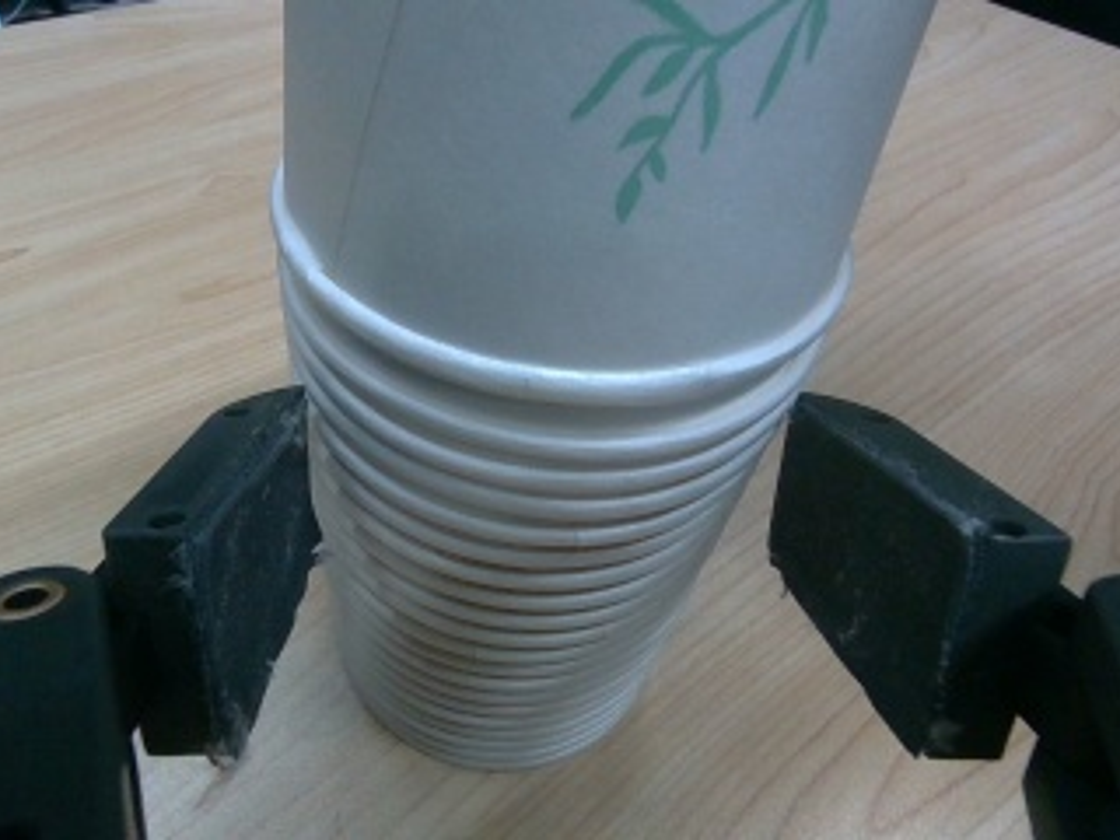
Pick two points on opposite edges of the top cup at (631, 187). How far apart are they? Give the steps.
Physical size ≈ 5.3 cm
Edges: (285, 187), (866, 187)
Size in pixels = 866 - 285 = 581 px
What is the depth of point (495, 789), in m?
0.148
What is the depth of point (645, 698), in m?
0.161
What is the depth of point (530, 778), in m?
0.149
